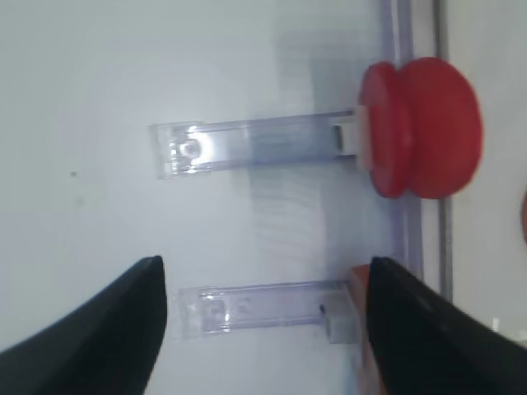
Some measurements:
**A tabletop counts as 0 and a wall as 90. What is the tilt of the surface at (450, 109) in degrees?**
39 degrees

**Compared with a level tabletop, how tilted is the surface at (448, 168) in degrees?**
43 degrees

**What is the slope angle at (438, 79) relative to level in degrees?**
50 degrees

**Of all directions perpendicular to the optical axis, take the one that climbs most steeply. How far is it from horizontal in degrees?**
14 degrees

